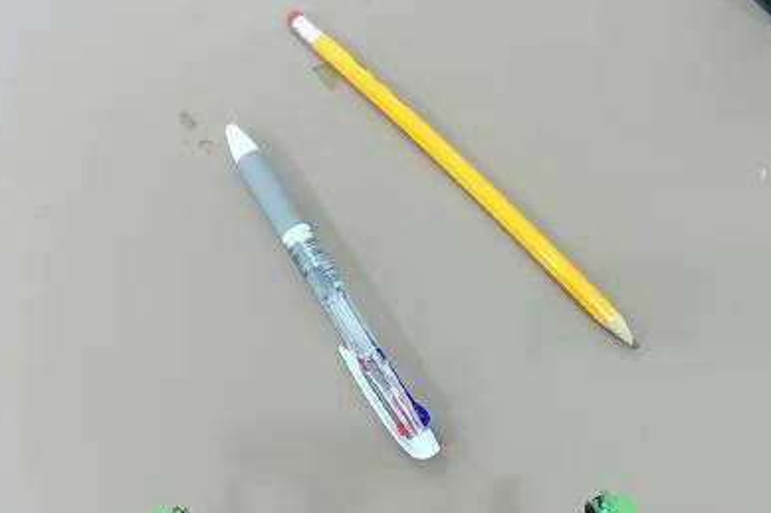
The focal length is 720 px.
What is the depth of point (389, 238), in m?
0.253
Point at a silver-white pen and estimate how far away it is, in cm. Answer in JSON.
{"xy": [330, 292], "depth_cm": 24.7}
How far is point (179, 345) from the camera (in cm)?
26.1
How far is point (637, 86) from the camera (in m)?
0.246
